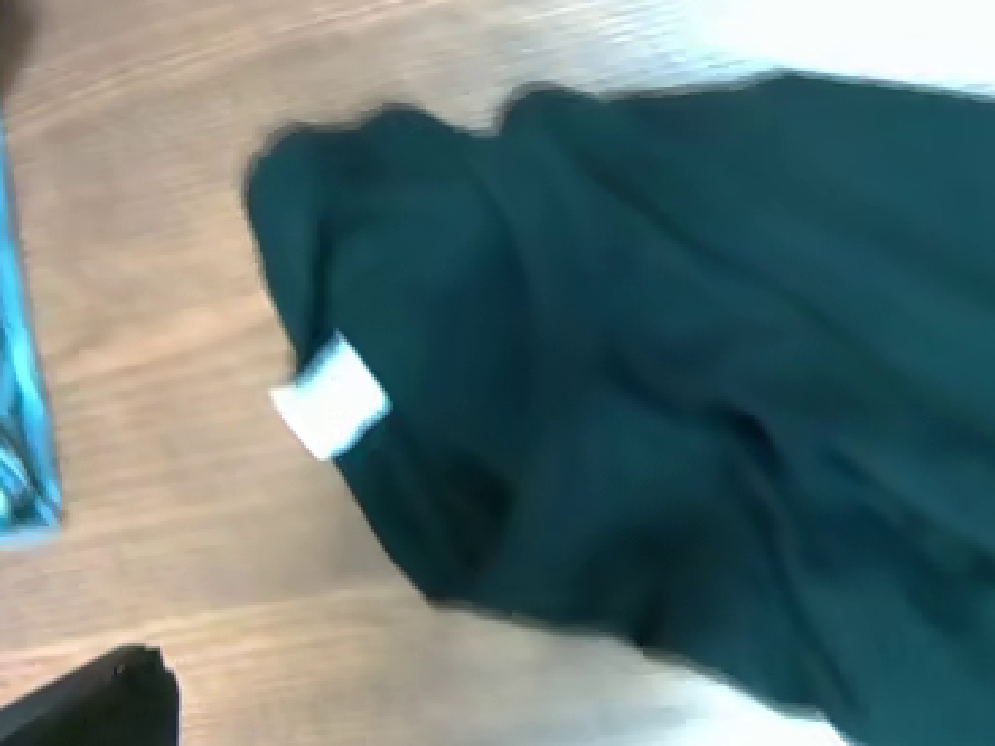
how far do I still have to push forward to be even with the small white label at <332, 405>
1: 1.052 m
2: 0.487 m
3: 0.225 m
3
From the camera, how far is the black garment at <928, 394>?
1: 0.325 m
2: 0.703 m
1
how much left or right till im lined up with the black garment at <928, 394>
1: 0.121 m to the right
2: 0.121 m to the left
1
